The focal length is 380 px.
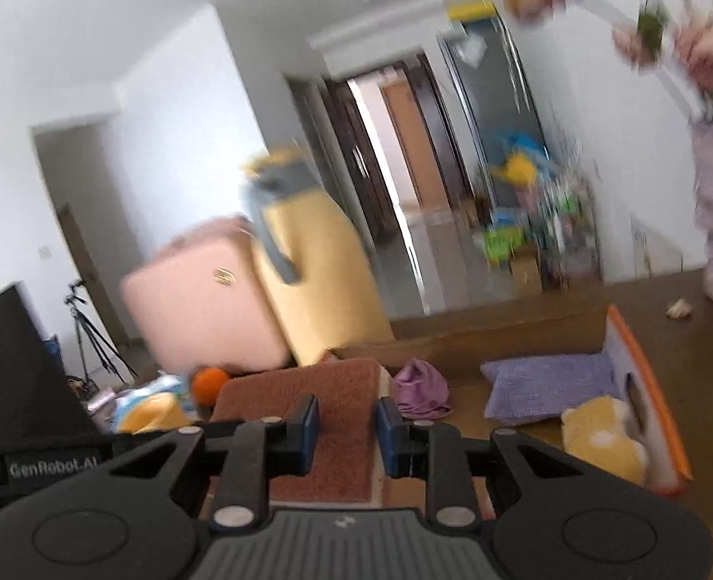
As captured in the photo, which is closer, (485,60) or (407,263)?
(485,60)

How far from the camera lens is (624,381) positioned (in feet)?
0.865

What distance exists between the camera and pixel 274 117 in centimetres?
278.8

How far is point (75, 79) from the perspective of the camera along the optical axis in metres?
2.135

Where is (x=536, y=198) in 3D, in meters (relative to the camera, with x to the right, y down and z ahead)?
(1.076, -0.563, 2.036)

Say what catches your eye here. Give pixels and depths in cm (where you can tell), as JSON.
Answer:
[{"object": "yellow plush", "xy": [605, 438], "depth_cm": 20.0}, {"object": "lavender cushion", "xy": [549, 387], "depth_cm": 29.9}, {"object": "black bag", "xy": [6, 362]}]

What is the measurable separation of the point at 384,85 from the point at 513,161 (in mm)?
2750

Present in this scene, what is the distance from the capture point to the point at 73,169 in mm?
3195

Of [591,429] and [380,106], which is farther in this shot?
[380,106]

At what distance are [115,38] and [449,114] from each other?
3513 millimetres

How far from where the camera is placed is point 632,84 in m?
0.788

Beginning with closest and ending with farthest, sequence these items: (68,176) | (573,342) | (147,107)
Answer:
(573,342) → (147,107) → (68,176)

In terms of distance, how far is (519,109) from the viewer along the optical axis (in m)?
2.392

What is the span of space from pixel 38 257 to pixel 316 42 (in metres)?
3.674

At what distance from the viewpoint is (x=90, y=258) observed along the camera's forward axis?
3.639 m

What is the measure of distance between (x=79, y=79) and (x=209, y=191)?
166.3 centimetres

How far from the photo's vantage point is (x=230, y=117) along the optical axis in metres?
2.549

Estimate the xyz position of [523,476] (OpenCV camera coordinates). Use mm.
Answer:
(34, 37, 65)
